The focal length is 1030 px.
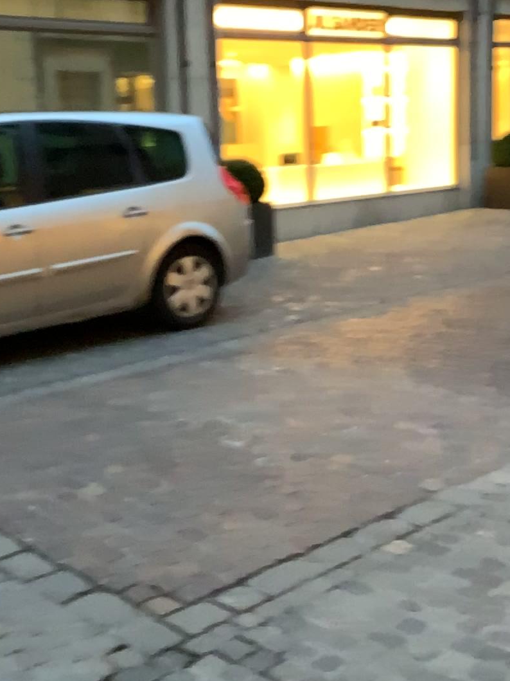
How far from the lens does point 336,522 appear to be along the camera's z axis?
373cm

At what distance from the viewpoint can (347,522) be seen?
3725 millimetres

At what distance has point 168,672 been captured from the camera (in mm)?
2731

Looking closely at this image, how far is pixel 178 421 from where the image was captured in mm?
4896

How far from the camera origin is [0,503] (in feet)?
13.0

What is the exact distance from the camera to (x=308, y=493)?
13.1 ft

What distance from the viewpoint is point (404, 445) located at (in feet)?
14.8

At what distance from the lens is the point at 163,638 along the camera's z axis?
2921 millimetres

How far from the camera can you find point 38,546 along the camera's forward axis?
3552mm
